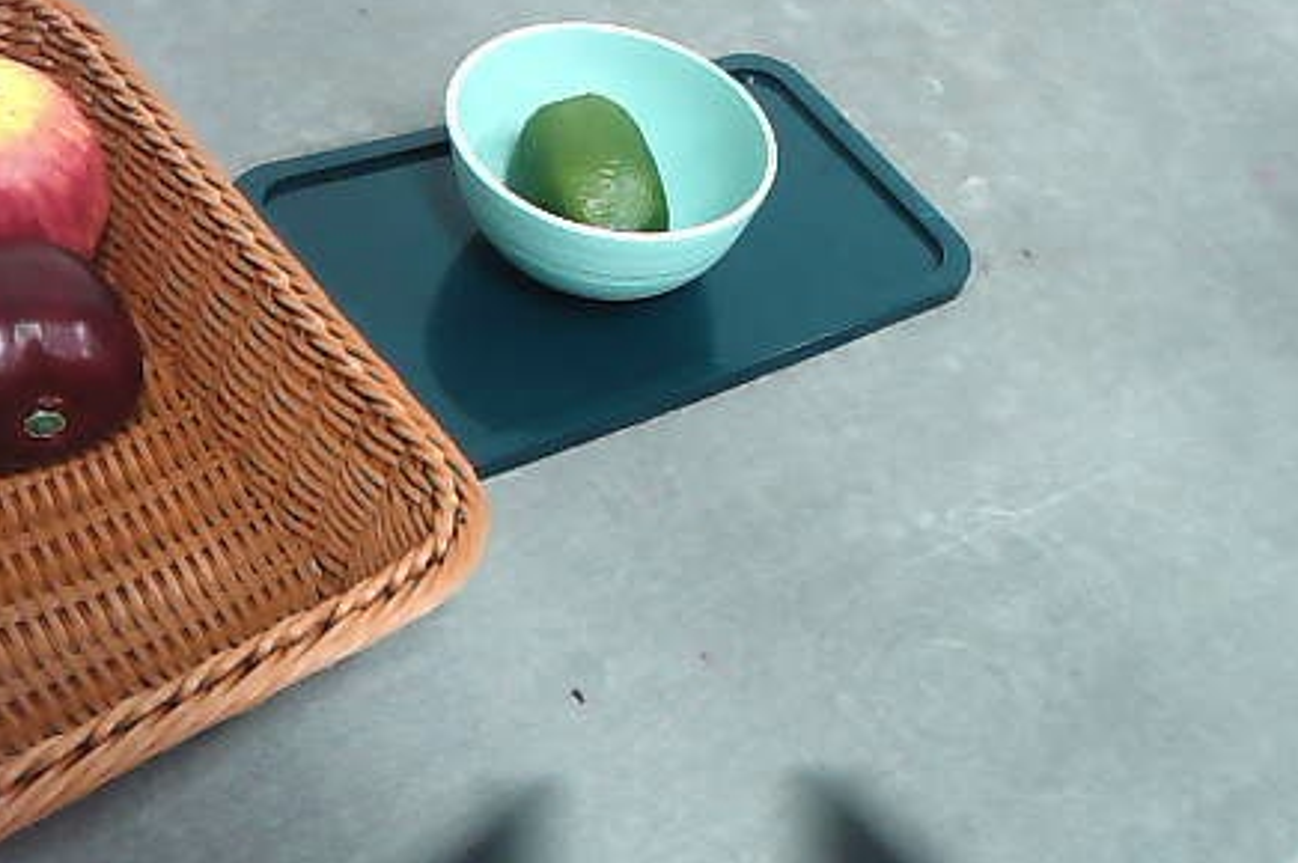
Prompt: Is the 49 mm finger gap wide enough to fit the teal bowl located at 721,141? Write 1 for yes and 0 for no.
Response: 0

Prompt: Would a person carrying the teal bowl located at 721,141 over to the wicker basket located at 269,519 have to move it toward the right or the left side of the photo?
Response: Left

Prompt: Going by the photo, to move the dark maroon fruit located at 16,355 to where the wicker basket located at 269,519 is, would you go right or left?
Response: Right

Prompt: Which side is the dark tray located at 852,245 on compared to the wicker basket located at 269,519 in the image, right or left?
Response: Right

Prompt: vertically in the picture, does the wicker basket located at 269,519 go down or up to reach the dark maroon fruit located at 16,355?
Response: Up

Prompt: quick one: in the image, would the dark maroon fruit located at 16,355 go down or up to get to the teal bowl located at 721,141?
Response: Up

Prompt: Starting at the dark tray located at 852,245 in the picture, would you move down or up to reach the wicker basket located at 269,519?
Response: Down

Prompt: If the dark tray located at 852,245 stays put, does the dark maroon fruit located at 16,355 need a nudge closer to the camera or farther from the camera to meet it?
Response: Farther

